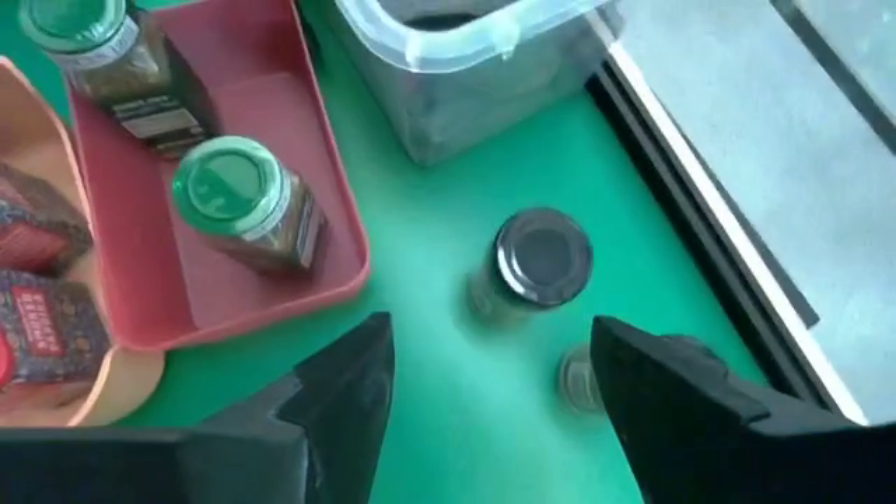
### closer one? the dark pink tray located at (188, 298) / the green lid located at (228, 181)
The green lid

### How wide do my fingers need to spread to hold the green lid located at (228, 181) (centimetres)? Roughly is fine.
Approximately 4cm

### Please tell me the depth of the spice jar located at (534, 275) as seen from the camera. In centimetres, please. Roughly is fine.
Approximately 19cm

